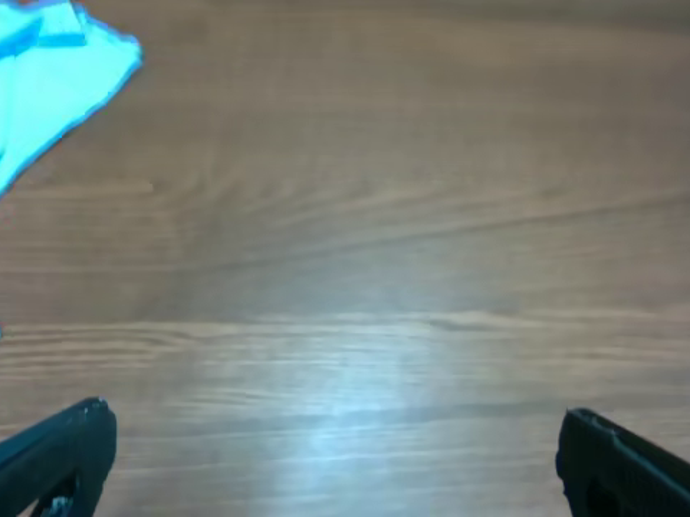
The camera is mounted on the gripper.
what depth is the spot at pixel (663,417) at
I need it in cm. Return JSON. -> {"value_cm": 36.2}
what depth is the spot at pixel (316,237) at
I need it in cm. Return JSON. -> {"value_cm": 38.3}
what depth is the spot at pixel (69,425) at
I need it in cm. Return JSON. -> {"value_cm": 7.9}
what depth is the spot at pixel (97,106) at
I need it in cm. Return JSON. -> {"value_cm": 40.5}
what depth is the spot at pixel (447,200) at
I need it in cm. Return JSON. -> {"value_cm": 42.1}
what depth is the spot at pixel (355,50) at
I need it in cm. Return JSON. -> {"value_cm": 48.9}
